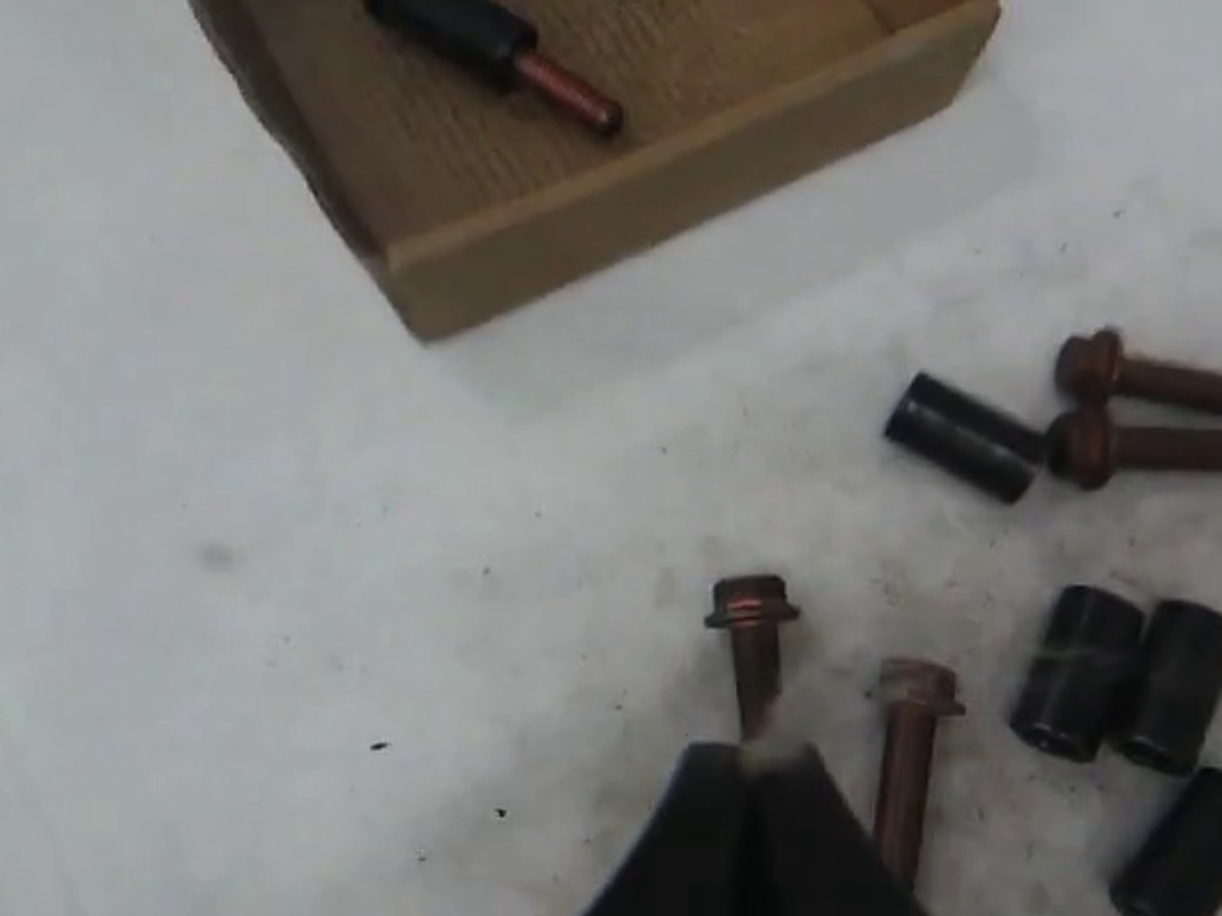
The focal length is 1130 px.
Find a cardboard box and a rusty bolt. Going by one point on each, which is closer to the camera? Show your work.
Cardboard box: pixel (703, 67), depth ≈ 21.8 cm
Rusty bolt: pixel (917, 691), depth ≈ 18.8 cm
Comparison: 18.8 < 21.8
Closer: rusty bolt
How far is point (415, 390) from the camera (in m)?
0.20
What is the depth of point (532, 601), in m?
0.20
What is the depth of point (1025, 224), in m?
0.22
